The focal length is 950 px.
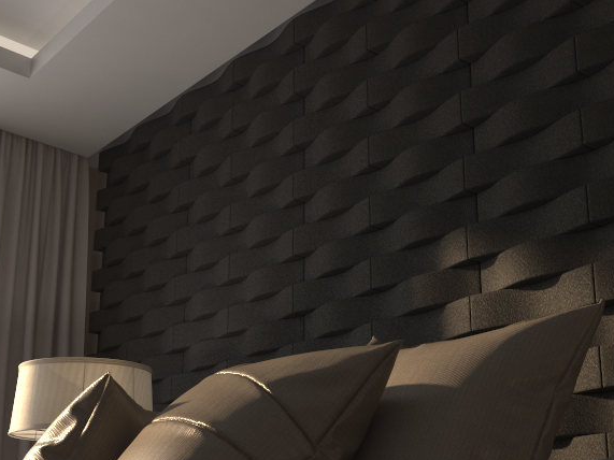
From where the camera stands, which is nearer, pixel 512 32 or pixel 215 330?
pixel 512 32

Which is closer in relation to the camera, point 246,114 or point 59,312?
point 246,114

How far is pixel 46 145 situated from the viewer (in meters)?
4.65

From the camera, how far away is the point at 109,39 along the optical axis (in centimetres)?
367

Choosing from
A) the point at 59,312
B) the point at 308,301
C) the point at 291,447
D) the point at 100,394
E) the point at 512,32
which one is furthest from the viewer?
the point at 59,312

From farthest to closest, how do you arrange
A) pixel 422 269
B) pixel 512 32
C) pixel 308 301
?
pixel 308 301 > pixel 422 269 > pixel 512 32

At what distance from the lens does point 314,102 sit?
3313 millimetres

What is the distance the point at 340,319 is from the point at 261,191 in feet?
2.42

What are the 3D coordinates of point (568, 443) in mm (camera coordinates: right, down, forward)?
(618, 505, 2185)

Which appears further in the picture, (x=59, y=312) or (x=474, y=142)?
(x=59, y=312)

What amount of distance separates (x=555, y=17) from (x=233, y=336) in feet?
5.45

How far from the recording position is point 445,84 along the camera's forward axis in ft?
9.13

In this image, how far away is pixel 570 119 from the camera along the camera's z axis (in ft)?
7.69

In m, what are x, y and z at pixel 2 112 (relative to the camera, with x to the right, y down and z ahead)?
(-1.33, -0.51, 4.29)

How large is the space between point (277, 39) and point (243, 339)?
3.71 feet

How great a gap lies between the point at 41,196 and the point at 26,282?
1.39ft

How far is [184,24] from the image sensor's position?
355cm

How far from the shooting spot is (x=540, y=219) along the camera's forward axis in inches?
94.6

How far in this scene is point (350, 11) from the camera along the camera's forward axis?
323 centimetres

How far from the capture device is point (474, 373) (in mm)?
1635

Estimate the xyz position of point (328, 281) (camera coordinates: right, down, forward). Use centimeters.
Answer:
(7, 17, 307)

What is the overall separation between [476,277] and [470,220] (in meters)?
0.17

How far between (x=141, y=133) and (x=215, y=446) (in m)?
2.96
